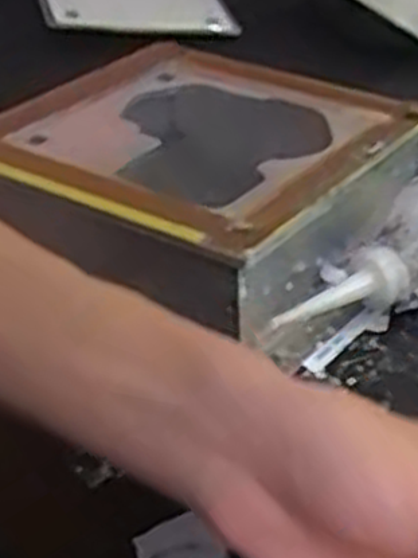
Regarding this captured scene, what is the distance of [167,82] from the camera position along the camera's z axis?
2.097ft

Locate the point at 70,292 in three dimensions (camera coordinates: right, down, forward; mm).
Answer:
(-50, 5, 370)

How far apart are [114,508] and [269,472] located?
0.712 meters

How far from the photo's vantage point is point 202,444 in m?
0.312

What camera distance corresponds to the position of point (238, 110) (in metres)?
0.708

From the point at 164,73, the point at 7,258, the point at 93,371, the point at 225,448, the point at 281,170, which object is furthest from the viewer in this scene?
the point at 164,73

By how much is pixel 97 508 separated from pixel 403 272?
1.926 feet

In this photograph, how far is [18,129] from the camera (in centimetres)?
57.4

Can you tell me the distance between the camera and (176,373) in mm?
322

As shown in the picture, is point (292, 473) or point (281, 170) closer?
point (292, 473)

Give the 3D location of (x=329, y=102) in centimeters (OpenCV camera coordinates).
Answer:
(7.1, -10.2, 59.4)

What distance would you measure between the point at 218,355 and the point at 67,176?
22.3 cm

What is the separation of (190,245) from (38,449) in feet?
1.918

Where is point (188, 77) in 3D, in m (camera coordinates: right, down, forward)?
(-0.012, -0.124, 0.639)

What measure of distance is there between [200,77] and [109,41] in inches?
7.61

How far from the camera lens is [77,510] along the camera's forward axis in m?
0.973

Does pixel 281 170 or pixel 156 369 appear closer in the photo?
pixel 156 369

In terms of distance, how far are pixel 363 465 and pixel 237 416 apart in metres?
0.046

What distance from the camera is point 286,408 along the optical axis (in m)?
0.294

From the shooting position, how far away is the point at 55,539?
3.137ft

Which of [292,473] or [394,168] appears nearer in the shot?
[292,473]

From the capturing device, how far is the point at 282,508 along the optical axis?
298 mm

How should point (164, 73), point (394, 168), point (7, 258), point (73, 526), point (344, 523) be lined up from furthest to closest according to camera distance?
point (73, 526)
point (164, 73)
point (394, 168)
point (7, 258)
point (344, 523)
